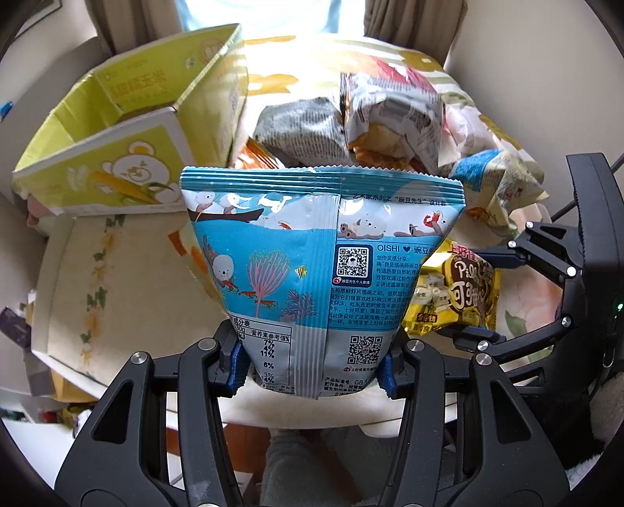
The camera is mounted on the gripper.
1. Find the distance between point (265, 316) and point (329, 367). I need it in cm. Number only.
3
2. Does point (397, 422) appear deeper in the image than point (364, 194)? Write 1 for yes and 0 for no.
1
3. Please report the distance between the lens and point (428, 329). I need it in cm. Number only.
14
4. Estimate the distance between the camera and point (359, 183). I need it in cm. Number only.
8
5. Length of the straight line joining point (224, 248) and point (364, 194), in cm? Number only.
5
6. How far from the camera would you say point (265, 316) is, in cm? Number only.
8
